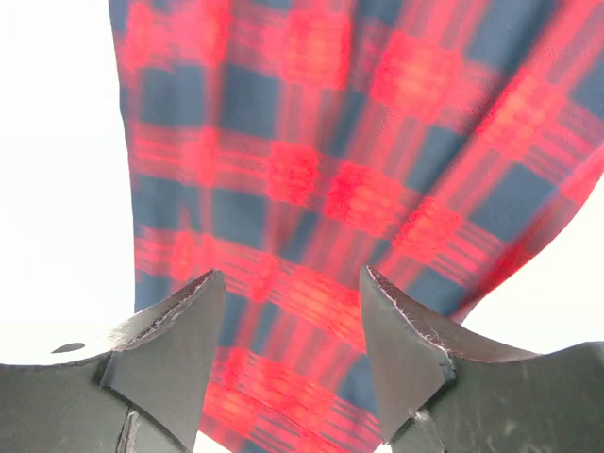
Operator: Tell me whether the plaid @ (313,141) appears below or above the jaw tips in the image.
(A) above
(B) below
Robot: A
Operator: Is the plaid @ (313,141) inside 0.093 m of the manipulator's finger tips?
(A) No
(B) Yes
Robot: A
